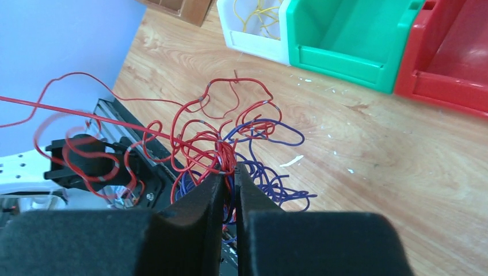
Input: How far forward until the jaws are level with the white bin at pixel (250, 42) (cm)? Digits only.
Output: 23.6
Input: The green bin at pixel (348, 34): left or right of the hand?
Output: right
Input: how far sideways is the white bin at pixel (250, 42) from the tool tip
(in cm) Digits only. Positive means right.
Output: 1.7
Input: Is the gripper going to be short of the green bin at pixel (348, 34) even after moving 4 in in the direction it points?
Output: yep
